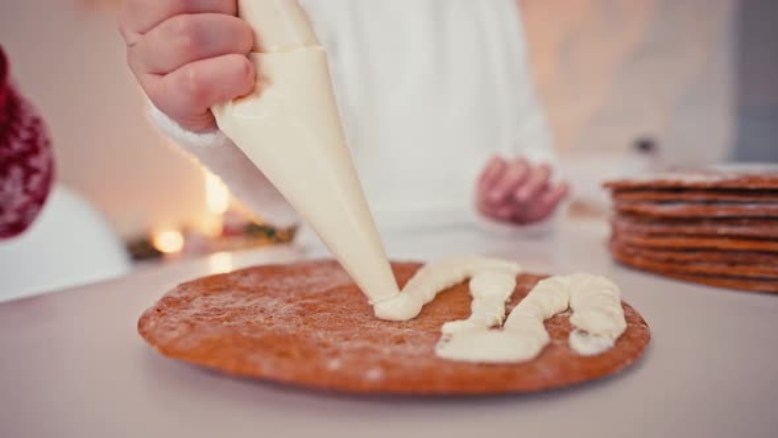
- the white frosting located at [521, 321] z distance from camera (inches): 11.1
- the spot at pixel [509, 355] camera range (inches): 10.0
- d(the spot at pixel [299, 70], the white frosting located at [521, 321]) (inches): 5.7
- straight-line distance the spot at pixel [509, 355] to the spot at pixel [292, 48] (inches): 6.4
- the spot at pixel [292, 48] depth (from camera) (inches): 12.2
